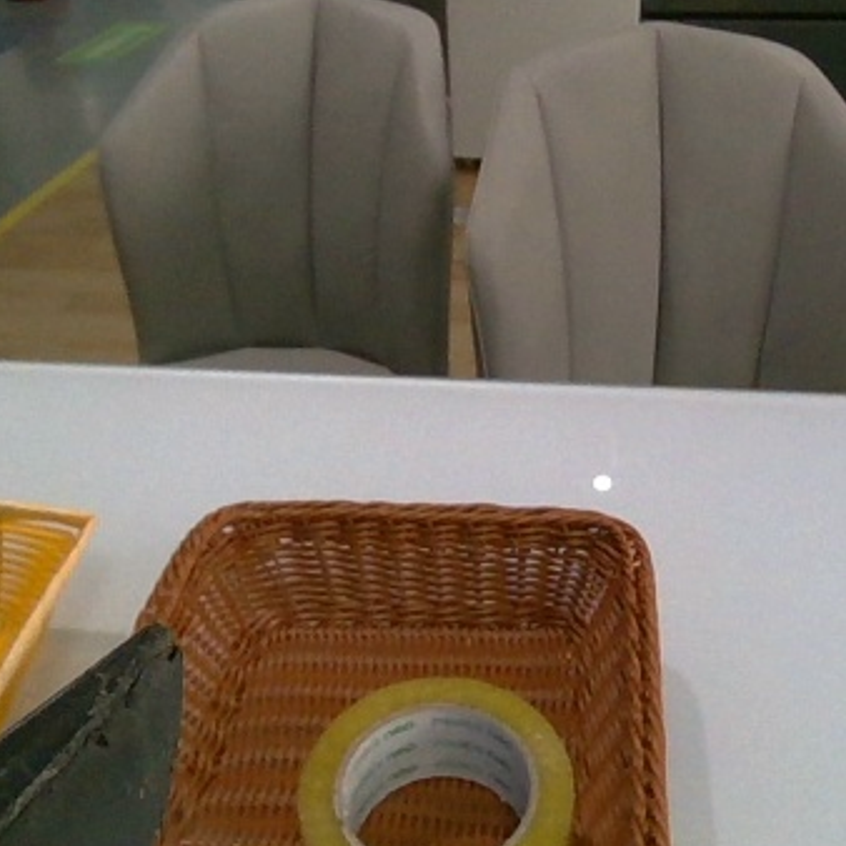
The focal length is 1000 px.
you're the gripper. is the tape at [439, 827] less than 20 centimetres from your fingertips? (yes/no) no
